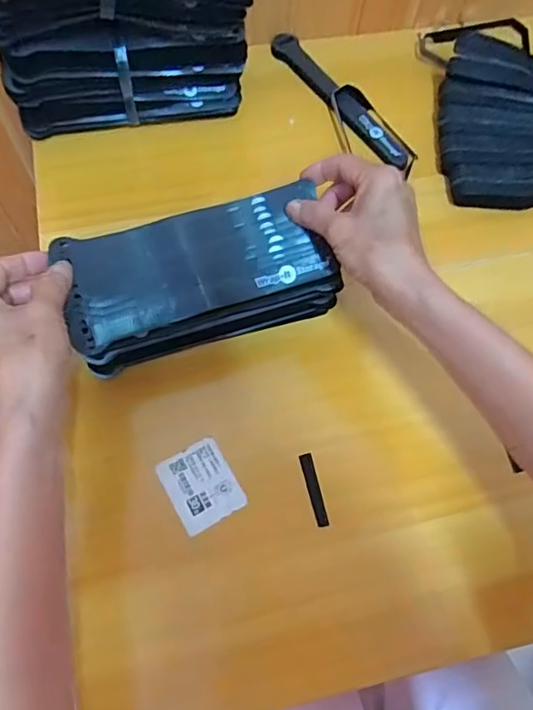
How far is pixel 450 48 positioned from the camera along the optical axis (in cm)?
54.8

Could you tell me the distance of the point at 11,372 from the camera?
296 mm

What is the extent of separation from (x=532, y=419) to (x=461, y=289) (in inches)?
10.98

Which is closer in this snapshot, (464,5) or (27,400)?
(27,400)

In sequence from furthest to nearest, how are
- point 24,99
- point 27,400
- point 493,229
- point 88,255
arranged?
1. point 493,229
2. point 24,99
3. point 88,255
4. point 27,400

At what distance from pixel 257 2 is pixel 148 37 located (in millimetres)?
152

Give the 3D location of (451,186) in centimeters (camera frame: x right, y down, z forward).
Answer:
(17.5, -16.0, 52.0)

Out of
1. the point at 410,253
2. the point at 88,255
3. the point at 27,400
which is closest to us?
the point at 27,400

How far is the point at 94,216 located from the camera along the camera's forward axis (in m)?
0.524

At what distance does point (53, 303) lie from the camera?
33.3 cm

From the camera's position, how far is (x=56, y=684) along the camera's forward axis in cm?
26.4

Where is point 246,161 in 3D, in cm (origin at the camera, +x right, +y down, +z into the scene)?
(-2.0, -19.6, 55.5)

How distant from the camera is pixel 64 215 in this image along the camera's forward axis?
1.678 ft

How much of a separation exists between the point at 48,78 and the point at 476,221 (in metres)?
0.420

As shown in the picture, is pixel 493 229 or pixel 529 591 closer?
pixel 529 591

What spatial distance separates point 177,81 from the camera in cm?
50.0

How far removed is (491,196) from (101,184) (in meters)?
0.373

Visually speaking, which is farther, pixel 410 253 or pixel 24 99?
pixel 24 99

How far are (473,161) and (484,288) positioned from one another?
0.124 meters

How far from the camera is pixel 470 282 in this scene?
565mm

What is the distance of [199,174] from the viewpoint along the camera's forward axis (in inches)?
21.77

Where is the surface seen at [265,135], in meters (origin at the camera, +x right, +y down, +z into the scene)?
(-0.001, -0.222, 0.554)

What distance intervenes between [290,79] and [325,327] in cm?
26.8
